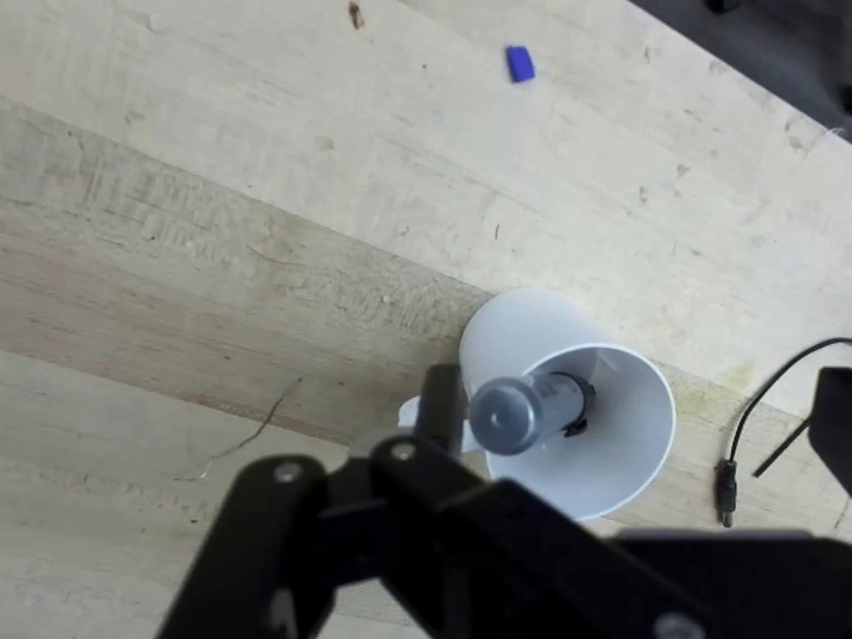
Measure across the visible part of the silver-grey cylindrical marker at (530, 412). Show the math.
Real size ≈ 1.8 cm
Endpoints: (527, 375), (533, 444)
Size in pixels = √((533 - 527)² + (444 - 375)²) = 69 px
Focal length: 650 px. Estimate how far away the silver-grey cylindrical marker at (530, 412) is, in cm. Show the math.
Distance from the camera = focal length × real size / size in pixels = 650 × 1.8 / 69 = 17.0 cm
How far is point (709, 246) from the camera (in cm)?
31.6
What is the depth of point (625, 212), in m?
0.299
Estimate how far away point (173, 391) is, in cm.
27.4
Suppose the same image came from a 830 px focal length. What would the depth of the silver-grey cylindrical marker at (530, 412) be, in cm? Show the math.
Distance from the camera = focal length × real size / size in pixels = 830 × 1.8 / 69 = 21.7 cm
